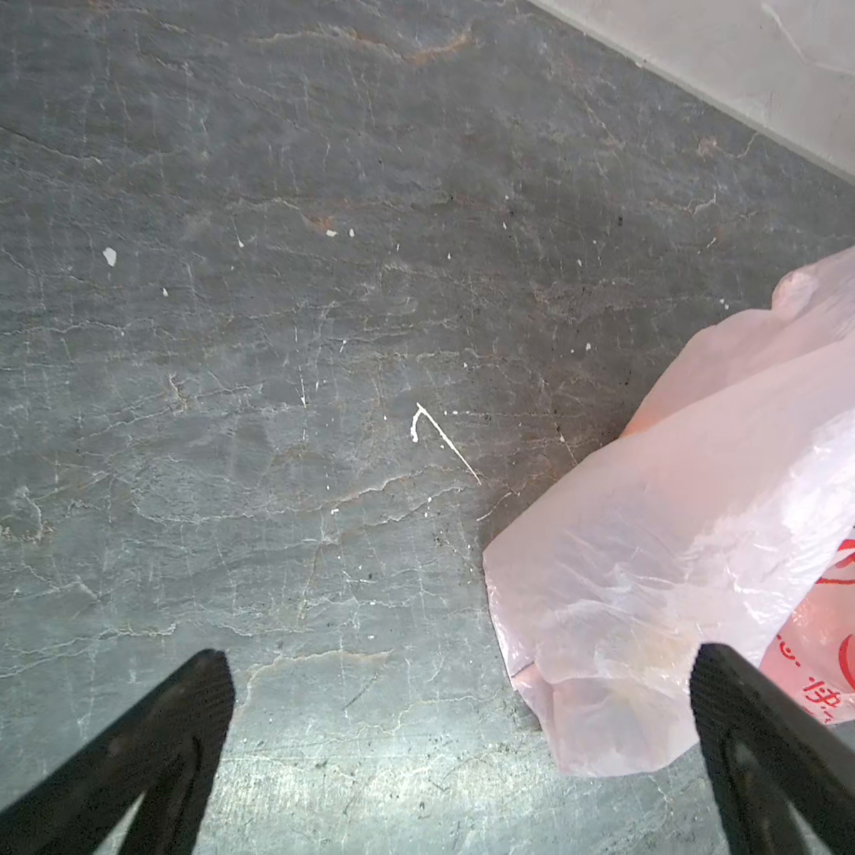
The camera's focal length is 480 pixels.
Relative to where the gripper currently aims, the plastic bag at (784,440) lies 0.100 meters to the right and 0.014 meters up.
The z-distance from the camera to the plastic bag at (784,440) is 0.146 meters.
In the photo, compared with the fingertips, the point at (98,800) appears lower.
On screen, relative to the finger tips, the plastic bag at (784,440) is higher.
